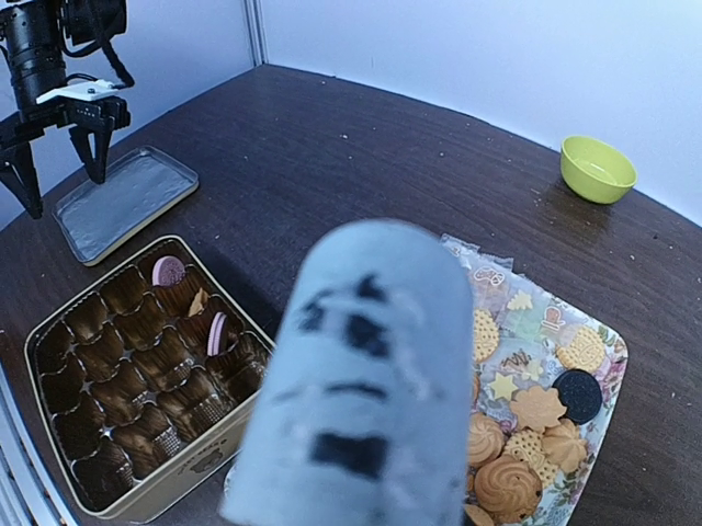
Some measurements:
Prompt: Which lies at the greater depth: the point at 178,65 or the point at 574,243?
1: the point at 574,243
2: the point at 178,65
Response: 2

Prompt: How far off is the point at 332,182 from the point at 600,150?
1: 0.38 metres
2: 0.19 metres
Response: 1

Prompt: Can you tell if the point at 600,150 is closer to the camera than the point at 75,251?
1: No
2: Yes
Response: 1

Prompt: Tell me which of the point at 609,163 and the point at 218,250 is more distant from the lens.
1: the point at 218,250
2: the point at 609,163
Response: 2

